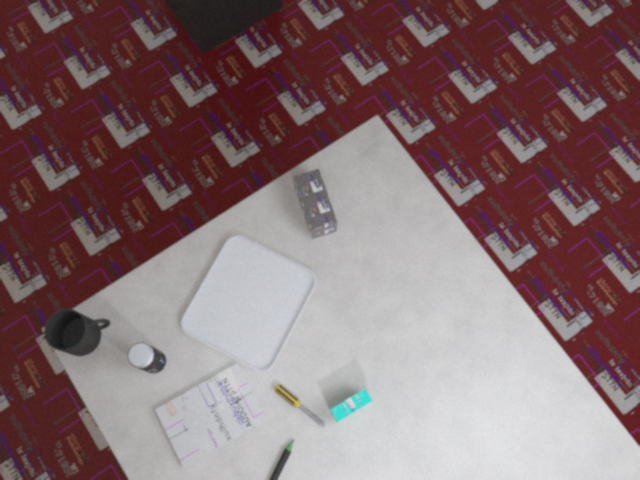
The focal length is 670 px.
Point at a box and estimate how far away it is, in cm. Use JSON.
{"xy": [351, 405], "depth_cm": 138.9}
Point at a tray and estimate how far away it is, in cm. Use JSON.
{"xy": [249, 303], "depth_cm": 152.1}
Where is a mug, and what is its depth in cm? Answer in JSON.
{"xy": [72, 330], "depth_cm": 150.1}
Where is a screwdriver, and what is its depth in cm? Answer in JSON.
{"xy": [296, 403], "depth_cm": 144.4}
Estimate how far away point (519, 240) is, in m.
2.344
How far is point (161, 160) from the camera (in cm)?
242.1
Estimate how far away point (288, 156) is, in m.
2.429
